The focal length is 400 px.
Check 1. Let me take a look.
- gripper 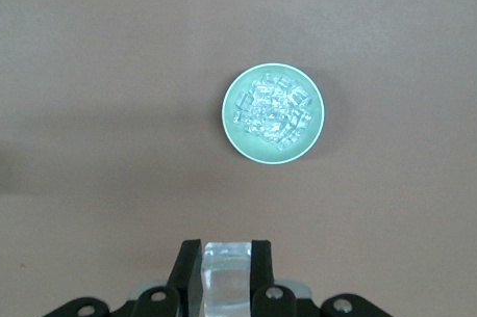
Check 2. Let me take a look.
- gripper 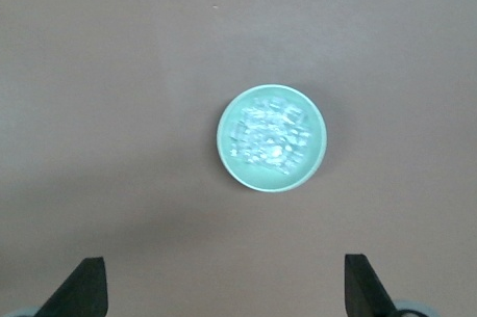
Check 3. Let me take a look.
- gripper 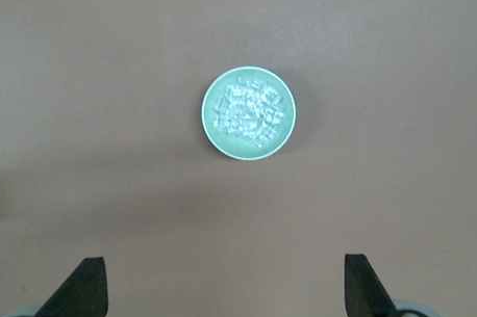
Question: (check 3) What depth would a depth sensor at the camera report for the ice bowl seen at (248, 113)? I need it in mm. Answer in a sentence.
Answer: It's roughly 607 mm from the lens.

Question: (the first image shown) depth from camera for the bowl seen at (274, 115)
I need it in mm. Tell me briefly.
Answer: Around 561 mm.

